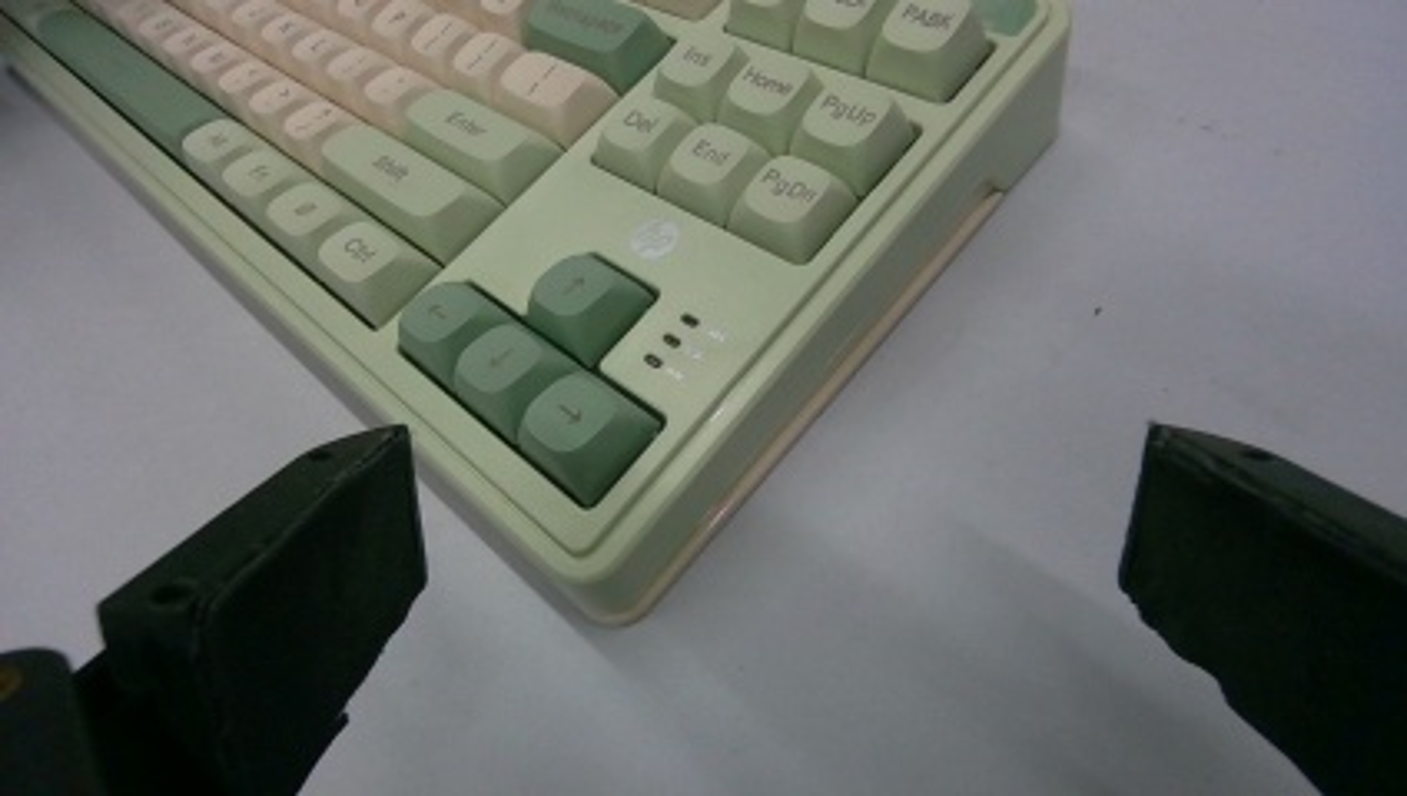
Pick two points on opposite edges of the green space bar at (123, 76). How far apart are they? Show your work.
Real size ≈ 1.7 cm
Edges: (107, 97), (143, 54)
Apparent size = √((143 − 107)² + (97 − 54)²) = 56 px
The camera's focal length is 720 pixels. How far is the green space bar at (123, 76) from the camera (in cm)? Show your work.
Depth = focal length × real size ÷ apparent size = 720 × 1.7 ÷ 56 = 21.9 cm
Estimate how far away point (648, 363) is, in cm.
12.6
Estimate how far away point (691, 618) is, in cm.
12.5
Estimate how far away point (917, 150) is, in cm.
13.5
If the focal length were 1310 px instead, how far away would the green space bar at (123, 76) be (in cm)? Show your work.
Depth = focal length × real size ÷ apparent size = 1310 × 1.7 ÷ 56 = 39.8 cm
